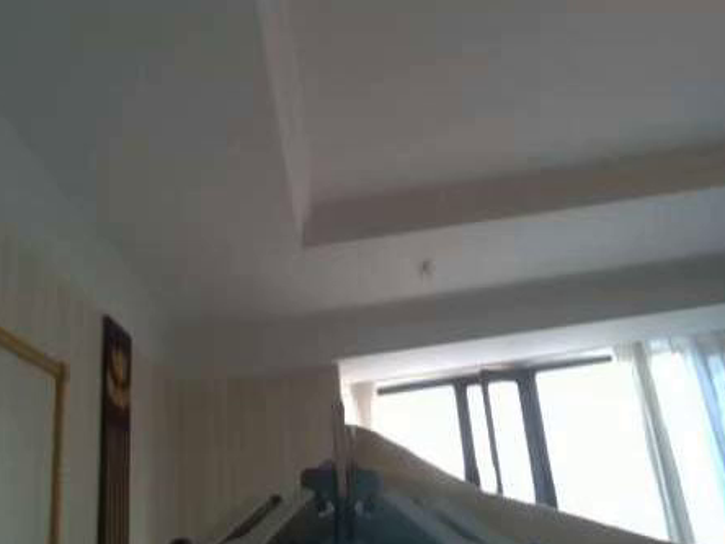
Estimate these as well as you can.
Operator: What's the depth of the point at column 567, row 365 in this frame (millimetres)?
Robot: 4984 millimetres.
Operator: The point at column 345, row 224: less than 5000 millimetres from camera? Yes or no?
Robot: yes
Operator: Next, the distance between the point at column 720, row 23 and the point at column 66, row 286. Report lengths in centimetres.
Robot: About 274.8 centimetres apart.
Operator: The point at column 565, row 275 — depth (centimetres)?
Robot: Around 367.9 centimetres.
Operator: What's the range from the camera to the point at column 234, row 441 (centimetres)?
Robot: The camera is 359.4 centimetres from the point at column 234, row 441.
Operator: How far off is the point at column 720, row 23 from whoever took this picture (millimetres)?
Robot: That's 2174 millimetres.
